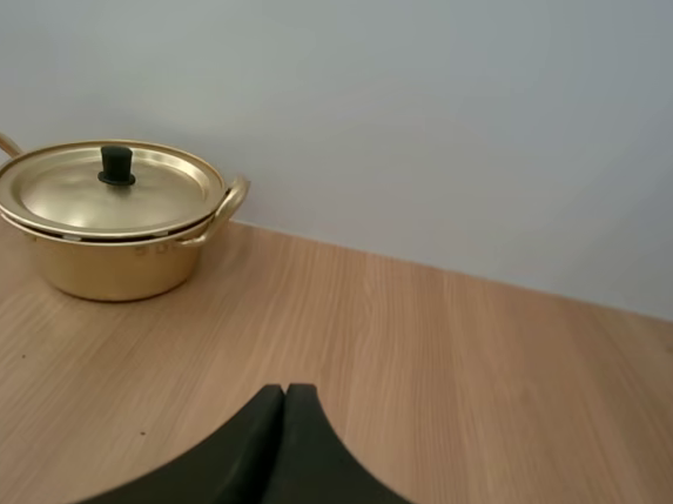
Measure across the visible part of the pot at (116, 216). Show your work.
True size ~ 12.6 cm
Edges: (97, 300), (107, 141)
Apparent size = sqrt((107 - 97)**2 + (300 - 141)**2) = 159 px
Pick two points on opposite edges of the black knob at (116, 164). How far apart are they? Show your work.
True size ~ 3.0 cm
Edges: (116, 146), (116, 185)
Apparent size = 185 - 146 = 39 px
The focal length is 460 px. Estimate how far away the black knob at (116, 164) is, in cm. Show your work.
Depth = focal length * true size / apparent size = 460 * 3.0 / 39 = 35.4 cm
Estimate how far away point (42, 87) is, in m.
0.441
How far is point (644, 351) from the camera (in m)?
0.426
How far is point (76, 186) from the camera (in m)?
0.342
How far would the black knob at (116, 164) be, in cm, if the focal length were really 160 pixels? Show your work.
Depth = focal length * true size / apparent size = 160 * 3.0 / 39 = 12.3 cm
